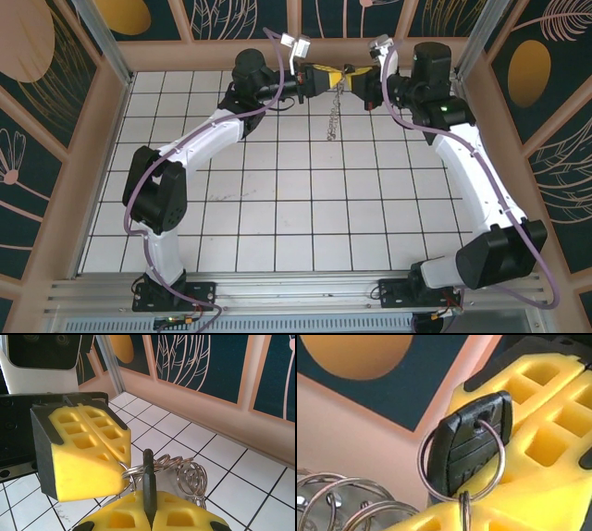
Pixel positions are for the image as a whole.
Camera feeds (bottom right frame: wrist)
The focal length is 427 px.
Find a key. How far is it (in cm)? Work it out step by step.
Pixel: (469, 442)
Edges: (423, 481), (510, 397)
Size in pixels = sqrt((510 - 423)^2 + (481 - 397)^2) = 121 px
Physical size ≈ 3.0 cm
Distance = focal length * physical size / size in pixels = 427 * 3.0 / 121 = 10.6 cm
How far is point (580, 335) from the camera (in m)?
0.159
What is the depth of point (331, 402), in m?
0.661
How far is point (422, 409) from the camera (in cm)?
65.9
